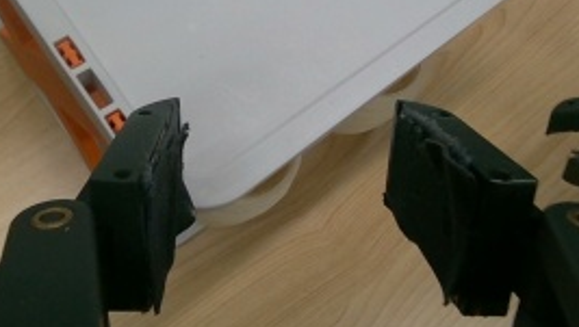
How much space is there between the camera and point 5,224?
26.2 centimetres

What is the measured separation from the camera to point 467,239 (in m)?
0.079

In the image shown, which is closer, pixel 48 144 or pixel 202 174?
pixel 202 174

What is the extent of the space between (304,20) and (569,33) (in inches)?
14.85

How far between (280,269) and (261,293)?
0.019 metres

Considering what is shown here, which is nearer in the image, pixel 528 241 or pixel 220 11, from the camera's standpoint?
pixel 528 241

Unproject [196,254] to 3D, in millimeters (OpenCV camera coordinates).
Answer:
(-58, 56, 292)

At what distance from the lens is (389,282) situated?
327 millimetres

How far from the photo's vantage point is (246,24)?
150mm

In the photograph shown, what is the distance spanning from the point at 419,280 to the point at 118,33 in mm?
268

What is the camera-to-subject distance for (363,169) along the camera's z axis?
341 millimetres

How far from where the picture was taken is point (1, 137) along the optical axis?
27.2cm

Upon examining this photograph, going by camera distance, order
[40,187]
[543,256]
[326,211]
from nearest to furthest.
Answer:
[543,256], [40,187], [326,211]

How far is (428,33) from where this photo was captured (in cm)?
16.7

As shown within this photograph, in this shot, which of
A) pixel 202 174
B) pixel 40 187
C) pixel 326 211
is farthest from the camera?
pixel 326 211

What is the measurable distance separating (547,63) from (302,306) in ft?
0.977

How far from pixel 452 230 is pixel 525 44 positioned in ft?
1.288

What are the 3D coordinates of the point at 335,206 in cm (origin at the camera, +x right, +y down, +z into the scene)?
(3.0, 2.9, 32.8)

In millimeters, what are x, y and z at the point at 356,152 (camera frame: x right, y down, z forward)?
(47, -8, 344)

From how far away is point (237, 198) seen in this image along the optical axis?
0.446ft

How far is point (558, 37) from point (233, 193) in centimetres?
40.6

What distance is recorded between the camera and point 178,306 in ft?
0.925

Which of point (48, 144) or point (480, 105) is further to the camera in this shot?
point (480, 105)
